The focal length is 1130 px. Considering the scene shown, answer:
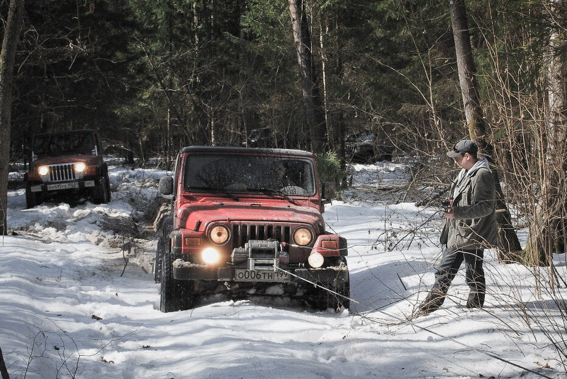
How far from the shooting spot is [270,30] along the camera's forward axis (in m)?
39.1

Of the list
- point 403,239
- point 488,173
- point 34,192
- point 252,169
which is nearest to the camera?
point 488,173

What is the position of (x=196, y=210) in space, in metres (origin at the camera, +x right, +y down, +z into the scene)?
(-0.94, 0.22, 12.14)

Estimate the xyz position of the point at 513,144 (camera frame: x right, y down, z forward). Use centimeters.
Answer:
(221, -43, 1084)

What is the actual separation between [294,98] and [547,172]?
1089 inches

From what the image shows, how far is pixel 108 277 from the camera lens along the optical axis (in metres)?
15.1

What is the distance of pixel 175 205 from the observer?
44.6 ft

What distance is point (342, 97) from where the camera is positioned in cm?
3903

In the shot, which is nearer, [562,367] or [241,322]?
[562,367]

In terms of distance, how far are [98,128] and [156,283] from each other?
38046 mm

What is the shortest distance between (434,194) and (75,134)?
12119mm

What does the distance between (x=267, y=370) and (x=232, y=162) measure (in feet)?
18.6

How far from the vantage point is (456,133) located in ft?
69.7

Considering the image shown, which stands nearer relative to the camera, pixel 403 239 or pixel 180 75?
pixel 403 239

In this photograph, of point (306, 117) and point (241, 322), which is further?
point (306, 117)

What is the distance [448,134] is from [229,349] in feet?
40.7

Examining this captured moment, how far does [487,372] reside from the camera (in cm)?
801

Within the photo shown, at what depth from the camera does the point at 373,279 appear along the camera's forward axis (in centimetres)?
1465

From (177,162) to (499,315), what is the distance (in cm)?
553

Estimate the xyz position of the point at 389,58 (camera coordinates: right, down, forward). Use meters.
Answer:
(3.70, -4.56, 39.37)

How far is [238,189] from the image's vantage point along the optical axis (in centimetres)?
1338

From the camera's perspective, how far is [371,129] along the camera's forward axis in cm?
2894

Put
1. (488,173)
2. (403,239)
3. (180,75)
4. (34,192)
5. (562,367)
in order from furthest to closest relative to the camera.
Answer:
(180,75)
(34,192)
(403,239)
(488,173)
(562,367)
